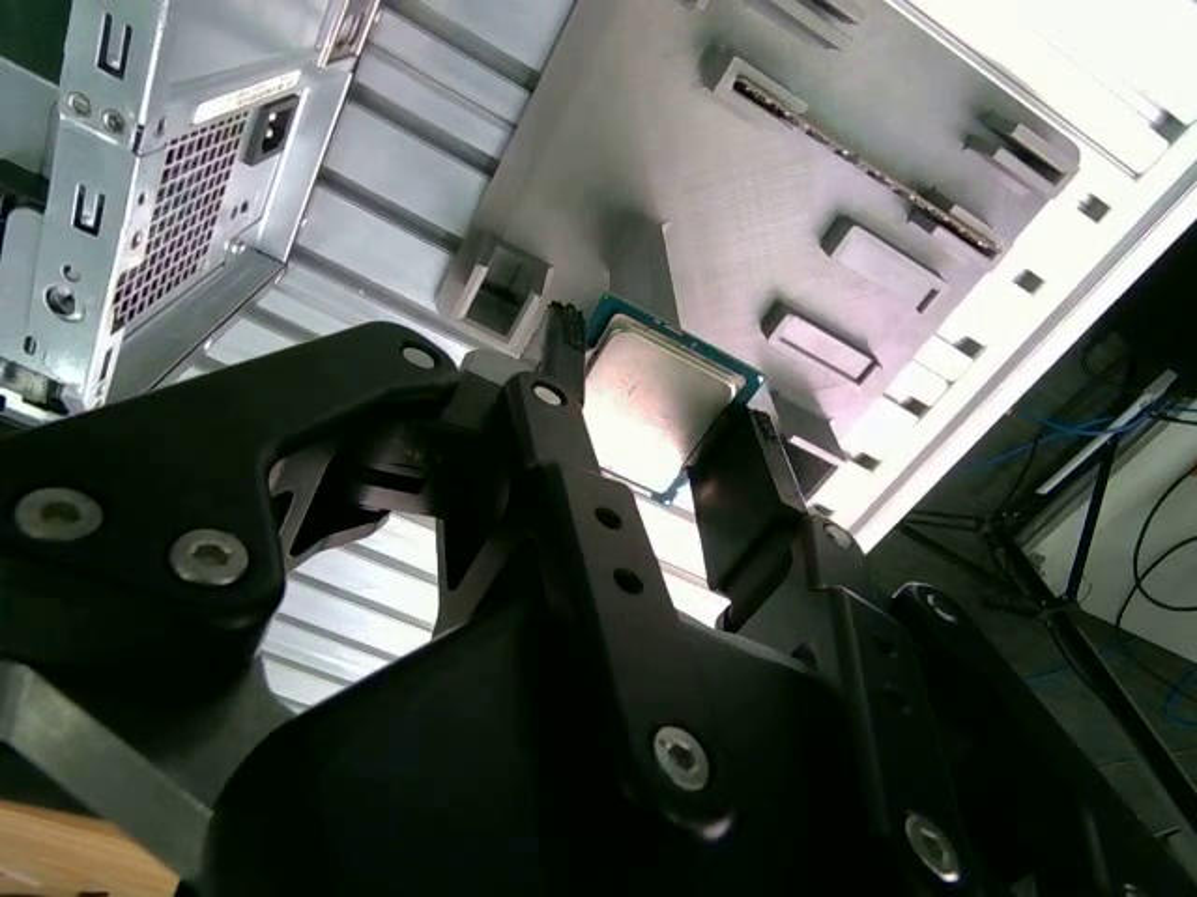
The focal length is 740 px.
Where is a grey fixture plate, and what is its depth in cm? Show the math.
Pixel: (621, 141)
Edge pixels: (547, 70), (978, 277)
Apparent size = sqrt((978 - 547)**2 + (277 - 70)**2) = 478 px
Real size ~ 21.5 cm
Distance = focal length * real size / apparent size = 740 * 21.5 / 478 = 33.3 cm
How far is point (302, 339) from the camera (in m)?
0.37
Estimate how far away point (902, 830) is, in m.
0.07
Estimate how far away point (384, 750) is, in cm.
6.0
